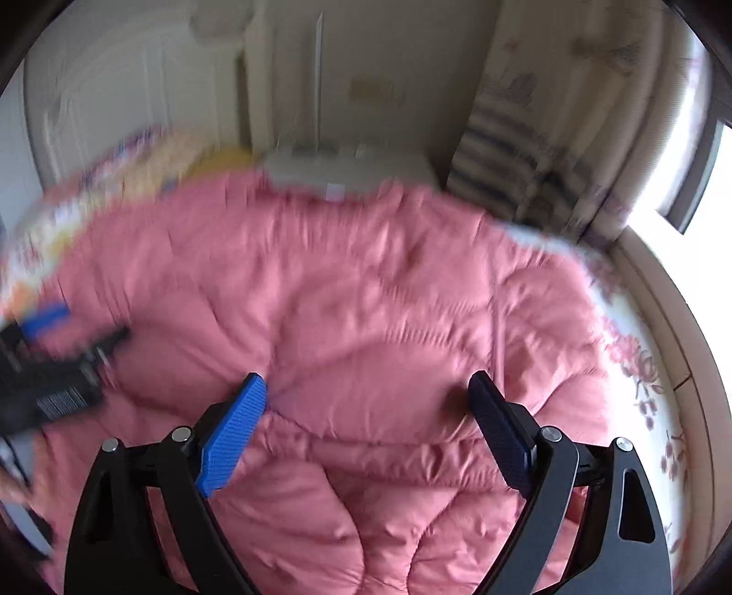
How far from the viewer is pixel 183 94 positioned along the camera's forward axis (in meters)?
0.657

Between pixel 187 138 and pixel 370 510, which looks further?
pixel 187 138

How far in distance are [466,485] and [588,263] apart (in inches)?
13.47

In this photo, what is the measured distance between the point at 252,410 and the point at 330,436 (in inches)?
1.52

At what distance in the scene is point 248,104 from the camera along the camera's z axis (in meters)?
0.722

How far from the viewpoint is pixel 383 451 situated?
114mm

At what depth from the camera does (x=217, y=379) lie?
0.115 m

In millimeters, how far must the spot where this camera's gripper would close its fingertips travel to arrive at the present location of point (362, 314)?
33

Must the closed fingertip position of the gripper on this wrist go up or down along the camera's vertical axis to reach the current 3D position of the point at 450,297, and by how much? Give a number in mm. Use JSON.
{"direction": "up", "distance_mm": 39}

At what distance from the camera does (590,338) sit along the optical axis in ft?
0.481

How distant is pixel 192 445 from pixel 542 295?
8.19 inches

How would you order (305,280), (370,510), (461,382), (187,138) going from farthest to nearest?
1. (187,138)
2. (305,280)
3. (461,382)
4. (370,510)

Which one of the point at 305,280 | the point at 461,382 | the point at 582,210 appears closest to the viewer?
the point at 461,382

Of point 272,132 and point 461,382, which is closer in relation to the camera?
point 461,382

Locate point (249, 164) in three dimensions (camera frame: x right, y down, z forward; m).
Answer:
(-0.374, -0.438, 0.763)

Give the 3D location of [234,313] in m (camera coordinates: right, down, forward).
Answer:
(-0.068, 0.005, 0.134)

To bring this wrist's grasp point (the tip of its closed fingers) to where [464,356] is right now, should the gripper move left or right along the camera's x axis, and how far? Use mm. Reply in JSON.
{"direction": "right", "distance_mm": 48}

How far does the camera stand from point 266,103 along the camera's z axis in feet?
2.396

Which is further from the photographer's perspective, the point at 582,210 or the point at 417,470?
the point at 582,210

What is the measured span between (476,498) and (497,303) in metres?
0.113

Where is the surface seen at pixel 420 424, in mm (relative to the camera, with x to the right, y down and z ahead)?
(24, 54, 116)

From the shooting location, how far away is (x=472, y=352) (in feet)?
0.448

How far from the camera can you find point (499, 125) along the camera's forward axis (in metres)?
0.523

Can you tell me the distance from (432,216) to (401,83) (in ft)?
2.594

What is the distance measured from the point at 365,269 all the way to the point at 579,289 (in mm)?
168

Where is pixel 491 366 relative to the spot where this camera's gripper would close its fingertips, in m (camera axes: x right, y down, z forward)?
(0.064, -0.003, 0.006)

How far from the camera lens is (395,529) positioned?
9.5cm
